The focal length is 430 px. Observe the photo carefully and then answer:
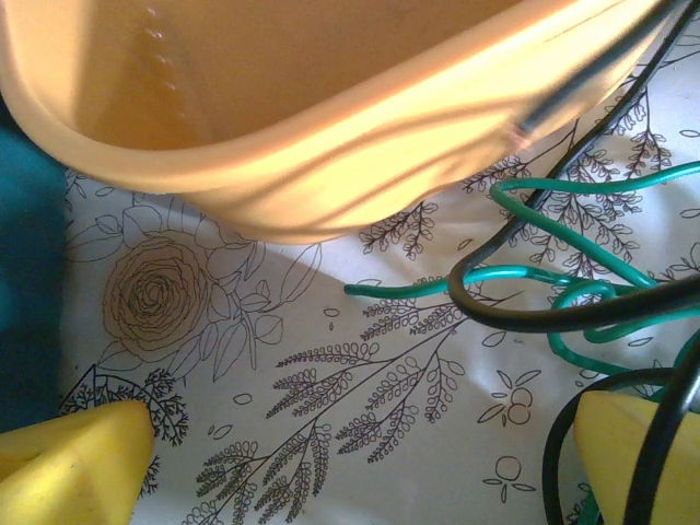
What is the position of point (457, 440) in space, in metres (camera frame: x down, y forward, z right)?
(0.044, 0.104, 0.026)

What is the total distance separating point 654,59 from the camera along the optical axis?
0.408 feet

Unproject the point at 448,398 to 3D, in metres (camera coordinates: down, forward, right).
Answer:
(0.034, 0.108, 0.024)

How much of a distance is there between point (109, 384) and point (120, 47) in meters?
0.10

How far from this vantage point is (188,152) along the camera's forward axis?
2.55 inches

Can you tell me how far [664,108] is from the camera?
120 mm

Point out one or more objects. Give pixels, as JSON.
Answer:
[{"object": "orange bin", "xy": [306, 109]}, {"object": "green cable", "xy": [547, 273]}, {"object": "black cable", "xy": [569, 319]}]

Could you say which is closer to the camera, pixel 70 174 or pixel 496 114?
pixel 496 114

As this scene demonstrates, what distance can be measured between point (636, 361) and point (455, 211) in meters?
0.06

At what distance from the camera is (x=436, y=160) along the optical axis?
0.10m

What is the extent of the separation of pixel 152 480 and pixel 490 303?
0.10 m

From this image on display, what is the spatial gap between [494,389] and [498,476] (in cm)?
2.0

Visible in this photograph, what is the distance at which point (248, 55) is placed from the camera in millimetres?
154

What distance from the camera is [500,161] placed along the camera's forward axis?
0.12 meters

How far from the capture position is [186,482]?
115 millimetres

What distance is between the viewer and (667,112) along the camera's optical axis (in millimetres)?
119

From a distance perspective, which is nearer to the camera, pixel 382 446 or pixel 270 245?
pixel 382 446

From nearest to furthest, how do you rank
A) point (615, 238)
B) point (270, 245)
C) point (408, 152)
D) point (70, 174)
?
point (408, 152), point (615, 238), point (270, 245), point (70, 174)
